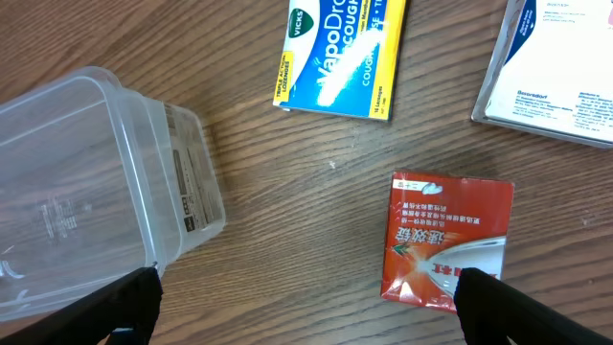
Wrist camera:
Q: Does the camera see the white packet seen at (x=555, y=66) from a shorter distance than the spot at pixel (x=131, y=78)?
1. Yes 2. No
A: 1
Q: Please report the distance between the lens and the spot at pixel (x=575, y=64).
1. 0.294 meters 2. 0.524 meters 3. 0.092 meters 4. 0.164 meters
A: 4
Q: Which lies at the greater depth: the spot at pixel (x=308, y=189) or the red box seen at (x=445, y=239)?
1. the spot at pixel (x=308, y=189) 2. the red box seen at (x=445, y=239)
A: 1
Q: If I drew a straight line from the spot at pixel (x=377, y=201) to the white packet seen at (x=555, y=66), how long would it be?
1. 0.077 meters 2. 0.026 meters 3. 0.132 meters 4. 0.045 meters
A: 3
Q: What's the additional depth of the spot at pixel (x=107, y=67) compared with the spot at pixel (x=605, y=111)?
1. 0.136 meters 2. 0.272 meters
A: 1
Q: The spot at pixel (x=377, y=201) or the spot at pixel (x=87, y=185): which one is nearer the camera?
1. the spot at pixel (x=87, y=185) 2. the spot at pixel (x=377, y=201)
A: 2
